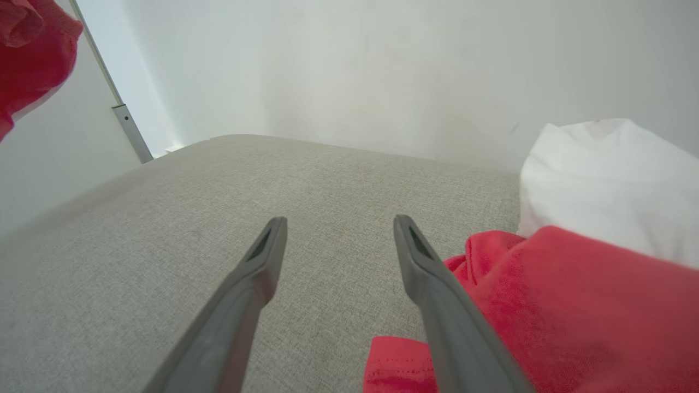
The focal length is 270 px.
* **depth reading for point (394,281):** 17.2 centimetres
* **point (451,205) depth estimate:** 23.8 centimetres
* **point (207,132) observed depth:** 91.3 centimetres
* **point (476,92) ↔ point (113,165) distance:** 114.1 centimetres
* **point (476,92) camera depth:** 43.4 centimetres
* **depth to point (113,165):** 90.5 centimetres
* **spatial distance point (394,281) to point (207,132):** 96.9 centimetres
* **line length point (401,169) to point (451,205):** 9.8 centimetres
